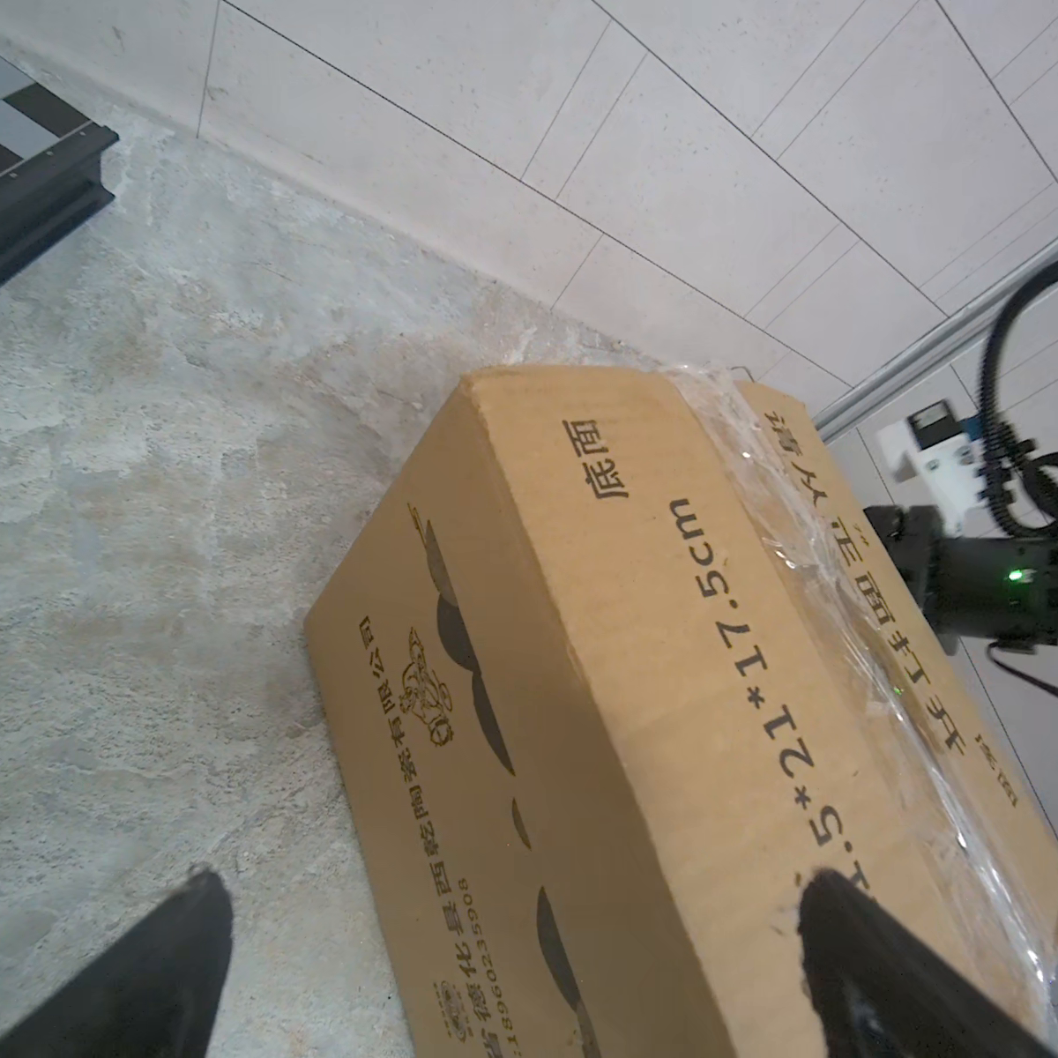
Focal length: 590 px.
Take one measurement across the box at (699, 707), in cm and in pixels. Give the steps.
Physical span ≈ 26.6 cm
Endpoints: (335, 744), (956, 681)
Apparent span = √((956 − 335)² + (744 − 681)²) = 624 px
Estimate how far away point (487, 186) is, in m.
0.511
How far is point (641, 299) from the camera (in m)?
0.636
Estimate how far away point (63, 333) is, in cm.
30.1
